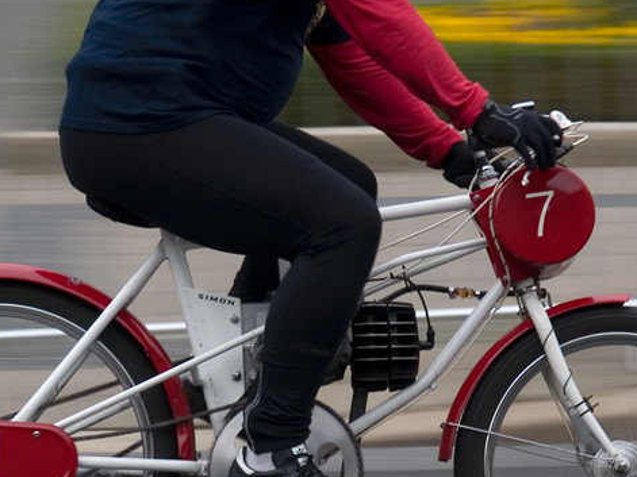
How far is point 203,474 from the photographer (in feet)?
27.7

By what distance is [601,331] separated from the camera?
853 centimetres

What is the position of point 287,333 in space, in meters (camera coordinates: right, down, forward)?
(-0.07, 0.20, 8.01)

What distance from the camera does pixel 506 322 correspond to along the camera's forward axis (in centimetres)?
966

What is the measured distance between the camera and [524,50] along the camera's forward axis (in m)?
13.0

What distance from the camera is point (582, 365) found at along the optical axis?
8552mm

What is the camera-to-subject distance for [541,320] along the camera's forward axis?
8455mm

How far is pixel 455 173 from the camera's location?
877cm

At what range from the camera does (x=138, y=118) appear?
801 cm

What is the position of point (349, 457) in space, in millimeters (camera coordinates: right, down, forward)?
(69, 487, 8392)

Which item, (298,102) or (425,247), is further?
(298,102)

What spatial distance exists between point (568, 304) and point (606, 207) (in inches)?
165

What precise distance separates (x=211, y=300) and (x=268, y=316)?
0.40m

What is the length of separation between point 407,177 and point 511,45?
59 centimetres

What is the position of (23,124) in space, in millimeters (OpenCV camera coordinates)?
(-1005, -387, 12836)

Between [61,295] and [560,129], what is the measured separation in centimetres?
129

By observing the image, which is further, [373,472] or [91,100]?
[373,472]

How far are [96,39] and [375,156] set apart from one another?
16.8 feet

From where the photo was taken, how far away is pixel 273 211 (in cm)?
798

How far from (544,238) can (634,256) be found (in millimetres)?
4365
